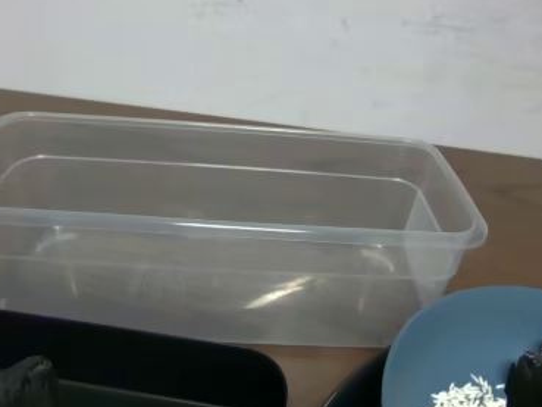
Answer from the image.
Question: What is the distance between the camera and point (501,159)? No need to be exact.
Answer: 58 centimetres

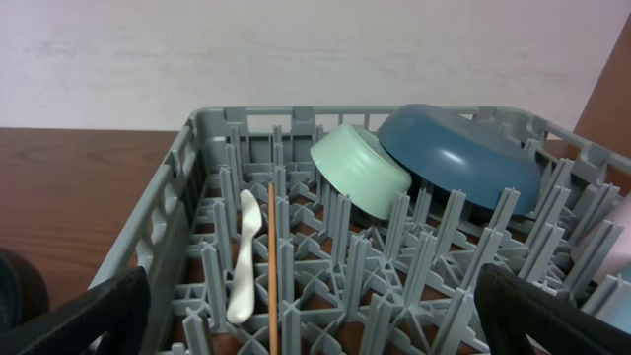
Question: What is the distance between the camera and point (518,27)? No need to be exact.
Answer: 53 centimetres

